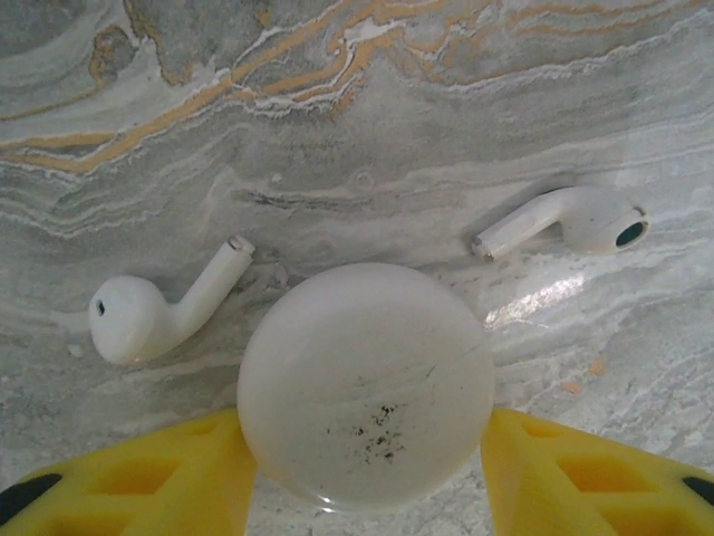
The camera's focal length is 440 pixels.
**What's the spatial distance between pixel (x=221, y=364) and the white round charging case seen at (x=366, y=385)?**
1.5in

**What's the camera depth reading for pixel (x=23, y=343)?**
3.4in

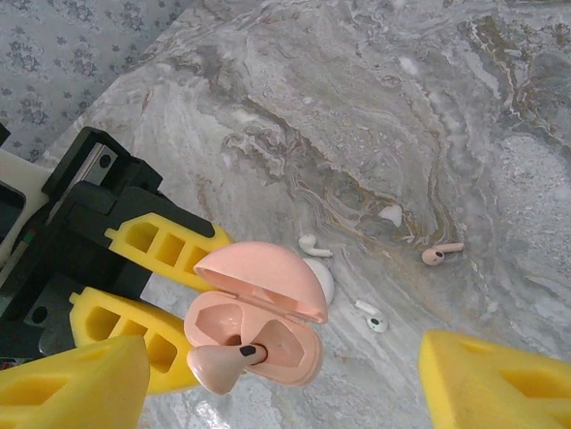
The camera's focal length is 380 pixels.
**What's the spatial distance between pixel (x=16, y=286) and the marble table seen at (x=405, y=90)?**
14.6in

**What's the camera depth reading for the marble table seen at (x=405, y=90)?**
15.3in

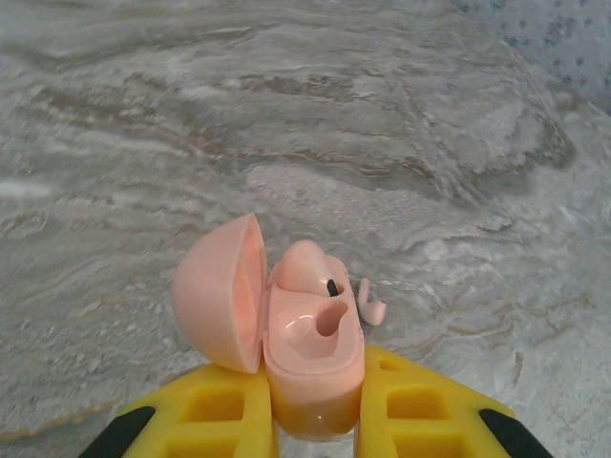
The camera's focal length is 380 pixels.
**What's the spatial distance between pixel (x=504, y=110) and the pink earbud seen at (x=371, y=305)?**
14.0in

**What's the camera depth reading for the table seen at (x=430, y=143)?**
14.2in

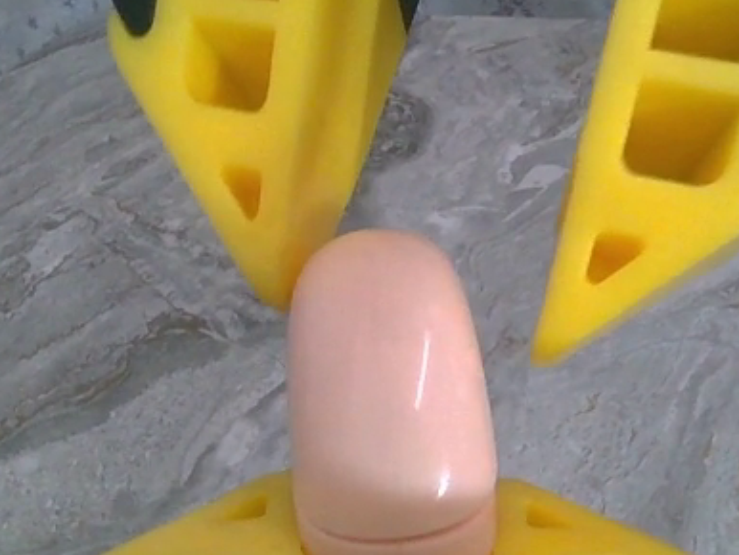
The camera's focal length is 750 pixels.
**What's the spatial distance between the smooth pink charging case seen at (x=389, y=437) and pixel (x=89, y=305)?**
14.7in

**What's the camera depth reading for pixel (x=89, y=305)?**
16.0in

